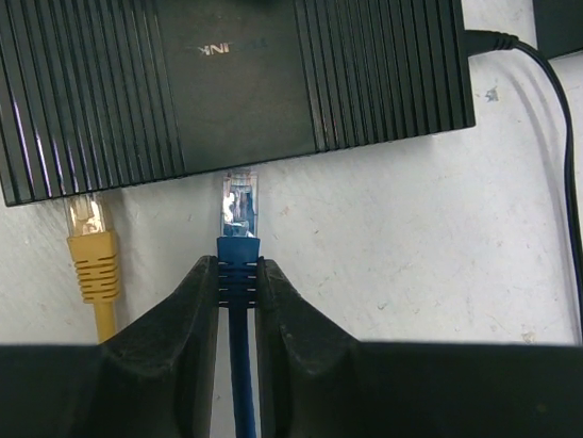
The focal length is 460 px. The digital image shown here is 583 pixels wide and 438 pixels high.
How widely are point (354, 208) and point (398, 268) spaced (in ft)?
0.092

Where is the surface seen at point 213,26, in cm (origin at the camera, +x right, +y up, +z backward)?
(-2.2, 5.4, -12.7)

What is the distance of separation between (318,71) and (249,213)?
47 millimetres

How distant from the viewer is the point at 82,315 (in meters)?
0.151

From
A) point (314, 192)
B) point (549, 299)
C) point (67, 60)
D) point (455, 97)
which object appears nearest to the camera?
point (67, 60)

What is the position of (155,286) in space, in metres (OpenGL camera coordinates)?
(-0.047, -0.023, -0.156)

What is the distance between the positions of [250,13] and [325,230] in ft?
0.251

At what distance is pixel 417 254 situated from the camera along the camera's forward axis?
0.576ft

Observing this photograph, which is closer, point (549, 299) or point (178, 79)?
point (178, 79)

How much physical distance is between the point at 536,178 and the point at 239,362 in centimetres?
13.0

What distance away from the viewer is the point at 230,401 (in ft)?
0.547

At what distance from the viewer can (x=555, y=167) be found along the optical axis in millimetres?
184

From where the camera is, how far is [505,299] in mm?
185

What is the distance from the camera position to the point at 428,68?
0.461ft

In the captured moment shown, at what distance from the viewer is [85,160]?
12.3cm

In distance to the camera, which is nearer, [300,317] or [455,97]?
[300,317]

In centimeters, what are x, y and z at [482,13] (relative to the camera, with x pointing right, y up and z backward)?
(6.8, 7.4, -17.1)

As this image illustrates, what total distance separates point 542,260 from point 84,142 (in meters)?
0.170

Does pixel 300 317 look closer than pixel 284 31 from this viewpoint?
Yes

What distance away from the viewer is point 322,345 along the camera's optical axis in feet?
0.263

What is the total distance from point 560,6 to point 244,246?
0.135 meters

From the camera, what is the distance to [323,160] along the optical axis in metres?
0.164

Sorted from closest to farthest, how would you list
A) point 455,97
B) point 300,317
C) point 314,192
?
point 300,317
point 455,97
point 314,192
